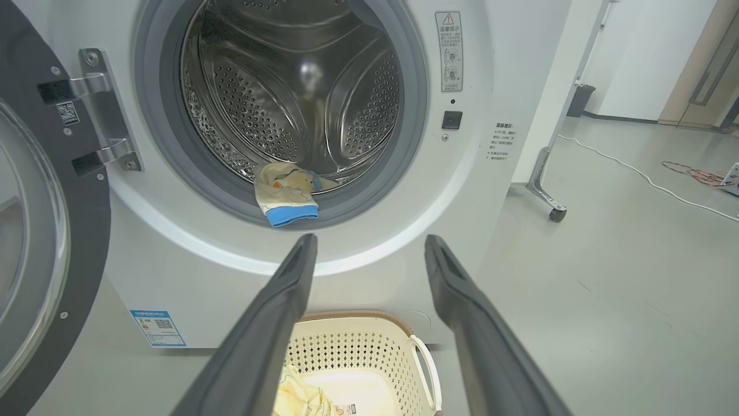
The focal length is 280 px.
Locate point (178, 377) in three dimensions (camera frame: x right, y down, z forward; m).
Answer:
(-0.356, 0.328, 0.511)

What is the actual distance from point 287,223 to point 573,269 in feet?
2.987

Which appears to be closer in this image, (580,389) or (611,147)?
(580,389)

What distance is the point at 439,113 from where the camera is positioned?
352 mm

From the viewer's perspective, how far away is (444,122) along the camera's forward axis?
1.172 feet

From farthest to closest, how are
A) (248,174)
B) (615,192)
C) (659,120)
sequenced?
(659,120)
(615,192)
(248,174)

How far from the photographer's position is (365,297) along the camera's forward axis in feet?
1.605

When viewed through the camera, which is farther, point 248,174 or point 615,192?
point 615,192

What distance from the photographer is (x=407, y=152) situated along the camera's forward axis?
0.374 metres

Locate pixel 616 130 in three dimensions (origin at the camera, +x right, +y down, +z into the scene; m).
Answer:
(2.321, -0.670, 2.556)

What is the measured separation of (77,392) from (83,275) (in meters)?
0.375

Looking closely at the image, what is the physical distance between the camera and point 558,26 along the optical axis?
29.3cm

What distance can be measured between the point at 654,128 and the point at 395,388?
3876mm

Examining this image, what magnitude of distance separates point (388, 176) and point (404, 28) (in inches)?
6.97

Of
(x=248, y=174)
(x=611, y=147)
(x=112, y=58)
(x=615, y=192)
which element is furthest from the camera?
(x=611, y=147)

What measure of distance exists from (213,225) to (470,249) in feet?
1.297

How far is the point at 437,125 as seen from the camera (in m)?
0.360

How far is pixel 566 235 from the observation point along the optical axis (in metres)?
1.028

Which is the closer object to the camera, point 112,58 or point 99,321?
point 112,58

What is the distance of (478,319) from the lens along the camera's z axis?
0.070 metres

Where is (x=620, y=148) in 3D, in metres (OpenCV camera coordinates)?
(1.892, -0.398, 2.051)

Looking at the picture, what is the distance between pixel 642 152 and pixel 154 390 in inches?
116.03

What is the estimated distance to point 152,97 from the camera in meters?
0.313
